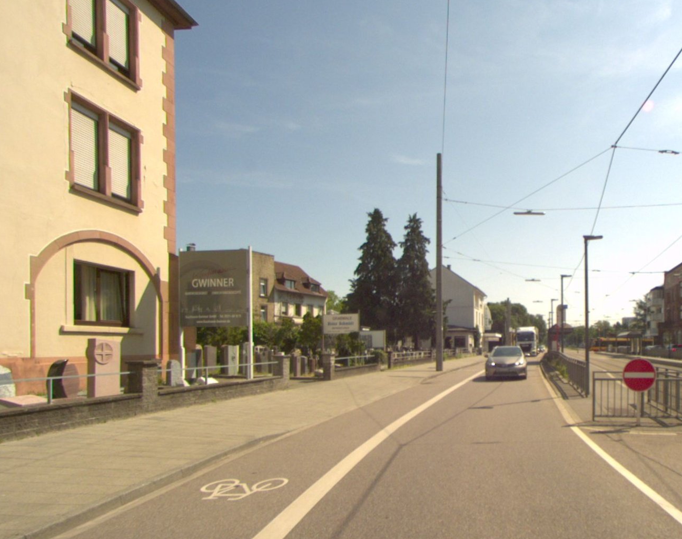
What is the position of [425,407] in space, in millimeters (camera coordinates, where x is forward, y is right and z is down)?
(12166, 2231, 3565)

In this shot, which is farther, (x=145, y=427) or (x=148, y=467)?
(x=145, y=427)

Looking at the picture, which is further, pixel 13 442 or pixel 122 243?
pixel 122 243

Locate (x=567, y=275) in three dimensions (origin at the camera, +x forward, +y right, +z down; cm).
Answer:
(2052, 1045, 8)

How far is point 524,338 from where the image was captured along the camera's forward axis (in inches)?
2317

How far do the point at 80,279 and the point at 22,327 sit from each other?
2.35 m

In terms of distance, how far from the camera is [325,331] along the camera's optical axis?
2573 centimetres

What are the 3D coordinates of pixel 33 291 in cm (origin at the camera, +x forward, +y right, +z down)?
(1262, -616, 63)

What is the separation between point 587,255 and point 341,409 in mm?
7830

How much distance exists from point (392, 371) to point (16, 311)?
16.9m

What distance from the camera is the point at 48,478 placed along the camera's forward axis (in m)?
6.74

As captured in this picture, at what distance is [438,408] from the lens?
1182 centimetres

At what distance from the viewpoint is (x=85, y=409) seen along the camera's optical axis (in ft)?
31.1

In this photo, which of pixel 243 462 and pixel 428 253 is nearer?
pixel 243 462

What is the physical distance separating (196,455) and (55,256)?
7287 mm

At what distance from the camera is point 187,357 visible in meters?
14.5

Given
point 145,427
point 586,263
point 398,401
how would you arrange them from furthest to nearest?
1. point 398,401
2. point 586,263
3. point 145,427

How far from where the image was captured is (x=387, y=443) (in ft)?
26.3

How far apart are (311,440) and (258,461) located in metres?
1.45

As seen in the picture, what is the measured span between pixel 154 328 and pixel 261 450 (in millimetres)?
8309

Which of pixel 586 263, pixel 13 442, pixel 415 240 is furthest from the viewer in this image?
pixel 415 240

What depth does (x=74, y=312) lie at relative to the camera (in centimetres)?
1367

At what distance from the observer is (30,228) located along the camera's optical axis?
41.6 ft
